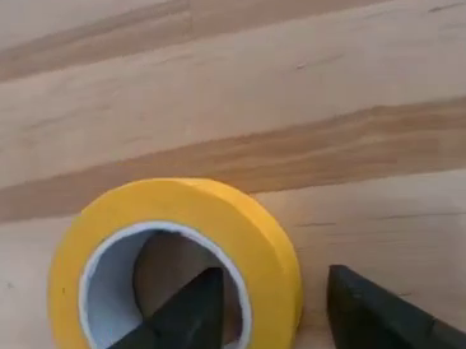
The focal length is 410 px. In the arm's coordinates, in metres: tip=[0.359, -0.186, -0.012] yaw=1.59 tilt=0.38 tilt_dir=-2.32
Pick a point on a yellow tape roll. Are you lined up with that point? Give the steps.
Yellow tape roll: pixel (201, 209)
Going straight down, the gripper lands at: (281, 281)
Error right in the picture: about -0.012 m
Error up in the picture: about 0.021 m
Picture right, in the arm's axes = (cos(yaw), sin(yaw)) = (cos(1.59), sin(1.59)) = (-0.019, 1.000)
Picture up, in the arm's axes = (-sin(yaw), cos(yaw)) = (-1.000, -0.019)
Move = error right * picture right + error up * picture up = -0.012 * (-0.019, 1.000) + 0.021 * (-1.000, -0.019) = (-0.021, -0.012) m
New position = tip + move = (0.359, -0.186) + (-0.021, -0.012) = (0.338, -0.198) m
Distance to move = sqrt((-0.021)^2 + (-0.012)^2) = 0.024 m
Lined up (within 0.02 m)? 0.024 >= 0.02, so no
